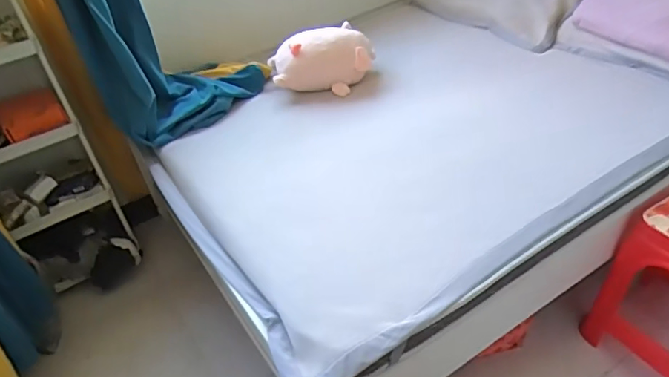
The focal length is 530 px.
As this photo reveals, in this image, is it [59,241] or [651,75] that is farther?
[59,241]

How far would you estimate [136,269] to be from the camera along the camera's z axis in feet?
6.462

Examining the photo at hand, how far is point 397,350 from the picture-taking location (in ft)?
3.434

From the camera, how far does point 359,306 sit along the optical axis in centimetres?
116.4

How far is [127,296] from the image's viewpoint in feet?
6.046

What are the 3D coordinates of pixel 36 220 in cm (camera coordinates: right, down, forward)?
(-103.1, 10.9, 185.4)

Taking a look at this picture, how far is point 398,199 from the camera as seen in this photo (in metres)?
1.476

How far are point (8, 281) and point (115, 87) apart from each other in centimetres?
64.8

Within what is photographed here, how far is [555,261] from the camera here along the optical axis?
1404 mm

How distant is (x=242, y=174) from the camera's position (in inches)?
65.03

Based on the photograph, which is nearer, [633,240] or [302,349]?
[302,349]

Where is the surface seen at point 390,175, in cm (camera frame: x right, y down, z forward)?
(16.9, -3.9, 158.8)

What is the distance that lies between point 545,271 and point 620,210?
0.244m

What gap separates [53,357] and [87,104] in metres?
0.915

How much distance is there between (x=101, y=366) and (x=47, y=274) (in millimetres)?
543

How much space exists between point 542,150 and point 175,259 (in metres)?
1.393

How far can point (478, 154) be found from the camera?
5.480ft

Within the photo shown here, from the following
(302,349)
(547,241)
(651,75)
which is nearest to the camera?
(302,349)

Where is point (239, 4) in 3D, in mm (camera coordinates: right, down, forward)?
(-437, -846, 2450)

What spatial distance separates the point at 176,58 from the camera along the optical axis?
2325mm

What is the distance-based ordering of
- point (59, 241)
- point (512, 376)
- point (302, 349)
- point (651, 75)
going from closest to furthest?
point (302, 349) → point (512, 376) → point (651, 75) → point (59, 241)

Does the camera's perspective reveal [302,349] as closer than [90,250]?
Yes

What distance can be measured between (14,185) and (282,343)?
1.347 meters
